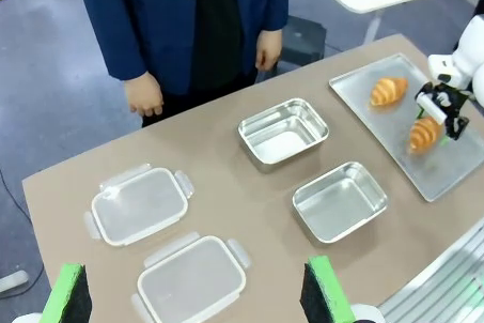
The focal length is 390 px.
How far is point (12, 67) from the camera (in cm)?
234.5
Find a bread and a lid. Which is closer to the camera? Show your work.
Bread: at (390, 90), depth ≈ 89.9 cm
Lid: at (198, 280), depth ≈ 71.2 cm
Depths: 71.2 < 89.9
Answer: lid
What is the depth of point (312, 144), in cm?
80.5
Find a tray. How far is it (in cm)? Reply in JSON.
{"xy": [435, 172], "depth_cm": 81.5}
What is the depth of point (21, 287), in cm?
158.5
